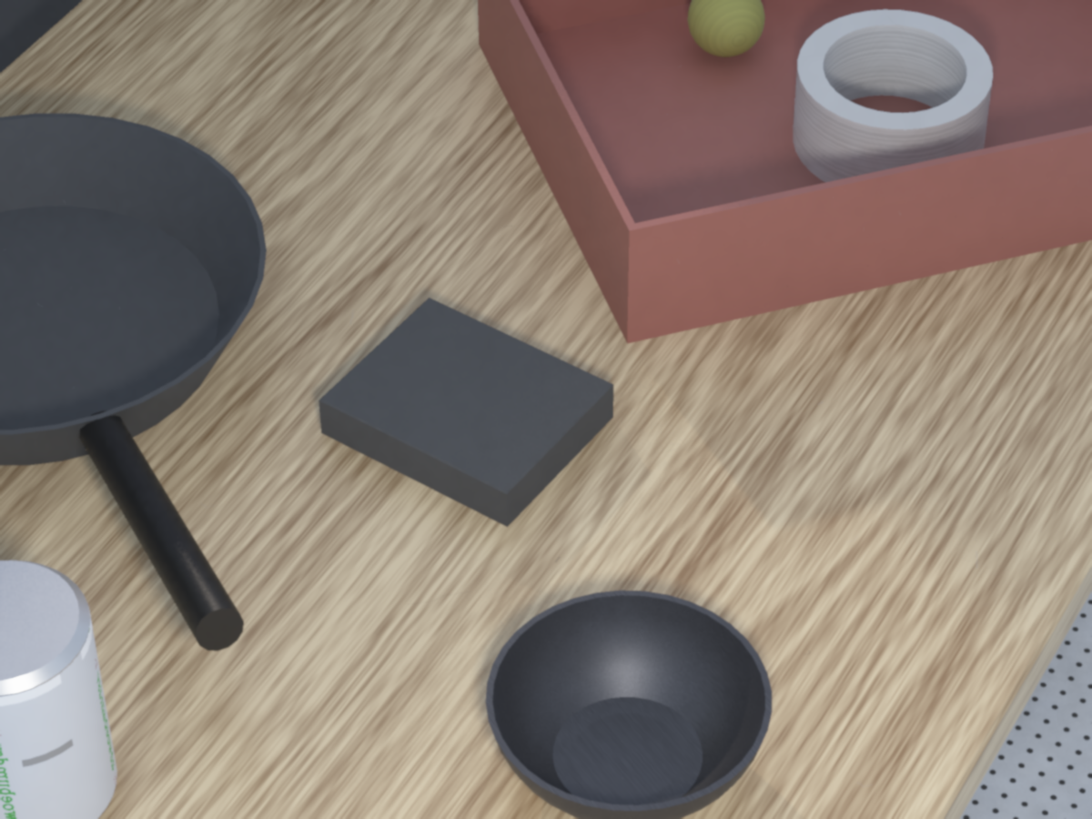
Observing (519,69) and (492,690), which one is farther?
(519,69)

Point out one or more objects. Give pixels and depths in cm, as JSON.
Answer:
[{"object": "box", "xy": [467, 410], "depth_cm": 140.1}]

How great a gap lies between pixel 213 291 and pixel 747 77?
1.091 ft

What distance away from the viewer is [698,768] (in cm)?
126.8

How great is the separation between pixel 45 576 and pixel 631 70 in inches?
21.68

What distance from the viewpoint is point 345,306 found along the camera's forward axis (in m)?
1.49

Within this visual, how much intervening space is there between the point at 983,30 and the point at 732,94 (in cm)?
15.5

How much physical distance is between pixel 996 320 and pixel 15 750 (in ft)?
1.84

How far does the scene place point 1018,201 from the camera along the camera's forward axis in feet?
4.88

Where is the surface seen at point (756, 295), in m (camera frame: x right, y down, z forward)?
(0.106, -0.058, 1.474)

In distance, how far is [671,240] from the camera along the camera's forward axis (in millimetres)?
1430

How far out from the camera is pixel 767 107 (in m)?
1.60

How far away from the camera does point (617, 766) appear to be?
1.27 m

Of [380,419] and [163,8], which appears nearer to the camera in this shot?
[380,419]

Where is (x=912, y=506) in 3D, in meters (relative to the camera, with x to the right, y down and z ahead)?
(0.174, 0.046, 1.387)

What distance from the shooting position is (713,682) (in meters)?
1.28

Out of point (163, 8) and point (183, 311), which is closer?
point (183, 311)

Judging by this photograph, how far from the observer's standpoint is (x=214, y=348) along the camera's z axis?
1402 millimetres
